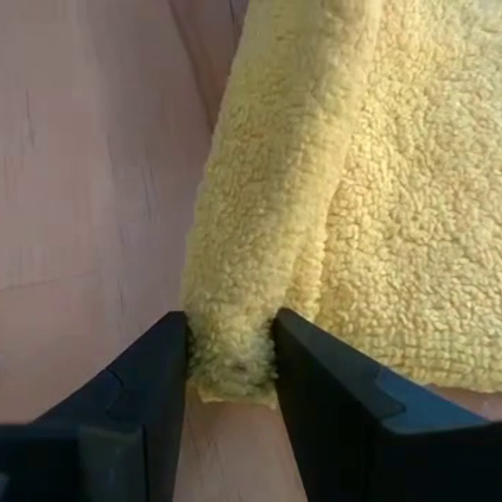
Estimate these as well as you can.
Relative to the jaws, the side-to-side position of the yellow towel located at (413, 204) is 5.3 cm to the right.
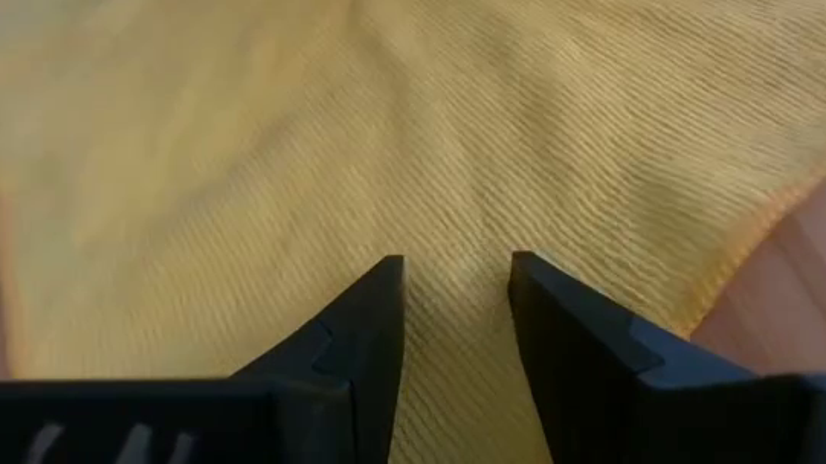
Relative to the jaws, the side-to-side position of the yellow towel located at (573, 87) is 2.8 cm to the right.
